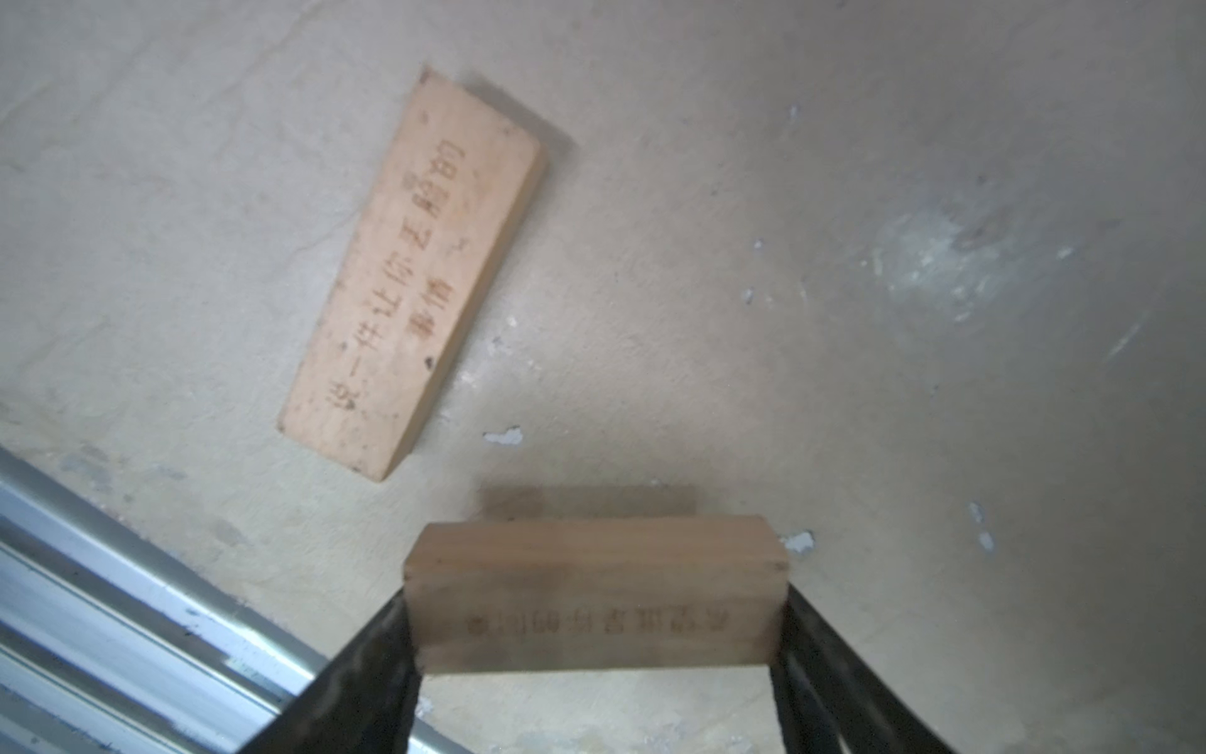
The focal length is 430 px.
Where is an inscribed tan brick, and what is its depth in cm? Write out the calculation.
Pixel: (419, 275)
Edges: (325, 456), (490, 106)
Span in the image = sqrt((490 - 325)^2 + (456 - 106)^2) = 387 px
Actual span ≈ 7.5 cm
Distance = focal length * actual span / span in the image = 430 * 7.5 / 387 = 8.3 cm
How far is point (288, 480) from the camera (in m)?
0.108
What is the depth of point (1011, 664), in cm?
12.2
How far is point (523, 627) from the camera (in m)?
0.082
